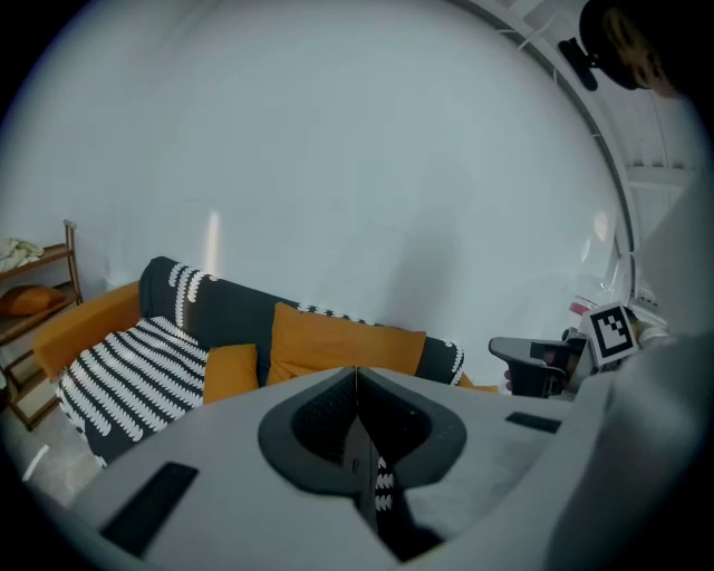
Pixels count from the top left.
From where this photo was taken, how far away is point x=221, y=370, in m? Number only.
0.378
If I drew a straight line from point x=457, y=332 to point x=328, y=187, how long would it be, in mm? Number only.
800
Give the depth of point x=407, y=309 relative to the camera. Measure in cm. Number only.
65.0
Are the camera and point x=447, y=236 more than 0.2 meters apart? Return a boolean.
True
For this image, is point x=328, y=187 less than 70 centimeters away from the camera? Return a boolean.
True
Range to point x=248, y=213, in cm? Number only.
50.2
